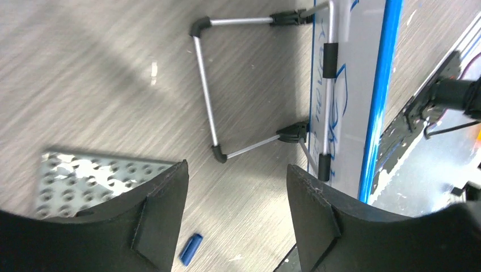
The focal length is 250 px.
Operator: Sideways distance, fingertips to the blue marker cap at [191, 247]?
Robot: Something like 6.1 cm to the left.
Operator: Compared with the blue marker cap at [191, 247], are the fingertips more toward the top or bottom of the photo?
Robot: The fingertips are closer to the top edge than the blue marker cap at [191, 247].
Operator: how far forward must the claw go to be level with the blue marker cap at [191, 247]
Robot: The blue marker cap at [191, 247] is 1.2 cm ahead.
